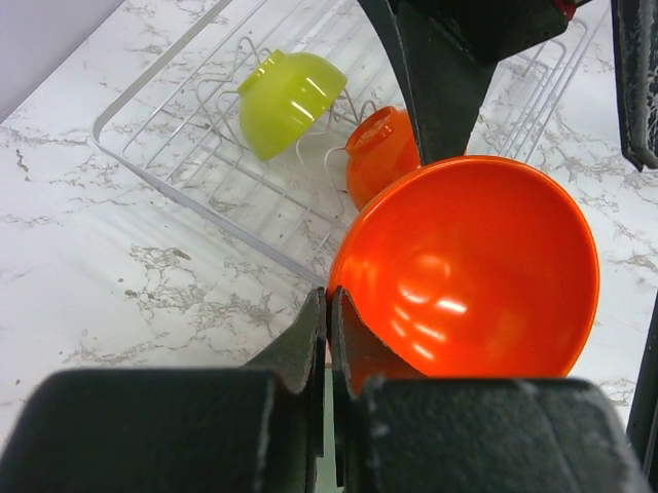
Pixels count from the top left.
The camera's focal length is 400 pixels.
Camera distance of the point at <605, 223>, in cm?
41.9 cm
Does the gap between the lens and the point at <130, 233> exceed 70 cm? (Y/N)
N
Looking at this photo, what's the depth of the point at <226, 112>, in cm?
45.6 cm
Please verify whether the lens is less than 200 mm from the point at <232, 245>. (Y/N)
N
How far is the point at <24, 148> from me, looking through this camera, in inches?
17.1 in
